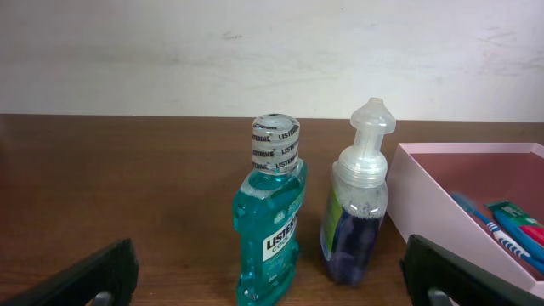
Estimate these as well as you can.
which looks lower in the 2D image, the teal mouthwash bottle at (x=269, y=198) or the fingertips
The fingertips.

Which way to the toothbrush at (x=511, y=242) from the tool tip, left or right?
Right.

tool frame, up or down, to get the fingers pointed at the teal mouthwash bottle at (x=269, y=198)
Down.

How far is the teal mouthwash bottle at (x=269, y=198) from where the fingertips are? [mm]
86 millimetres.

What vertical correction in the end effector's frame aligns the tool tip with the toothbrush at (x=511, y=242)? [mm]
Down 163 millimetres.

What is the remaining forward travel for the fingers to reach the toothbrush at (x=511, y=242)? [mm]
172 millimetres.

